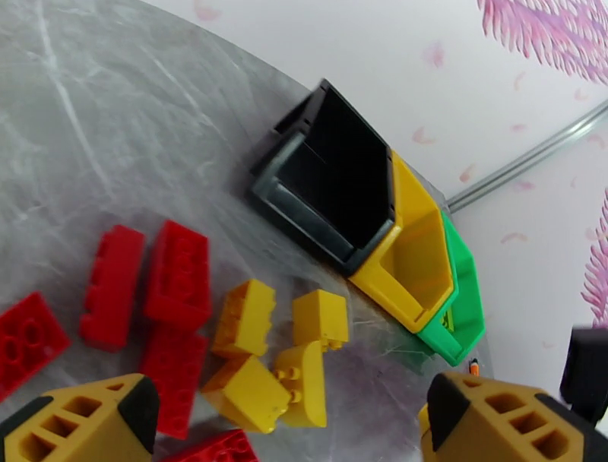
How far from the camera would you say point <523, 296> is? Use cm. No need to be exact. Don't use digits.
sixty-three centimetres
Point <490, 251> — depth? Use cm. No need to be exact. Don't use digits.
seventy-two centimetres
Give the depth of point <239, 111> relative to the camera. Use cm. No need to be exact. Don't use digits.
thirty-three centimetres
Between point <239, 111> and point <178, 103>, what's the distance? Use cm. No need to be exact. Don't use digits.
eight centimetres
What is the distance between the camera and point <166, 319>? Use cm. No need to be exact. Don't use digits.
fifteen centimetres
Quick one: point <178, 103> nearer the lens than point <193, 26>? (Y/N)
Y
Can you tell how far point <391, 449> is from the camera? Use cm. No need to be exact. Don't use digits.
twenty-six centimetres
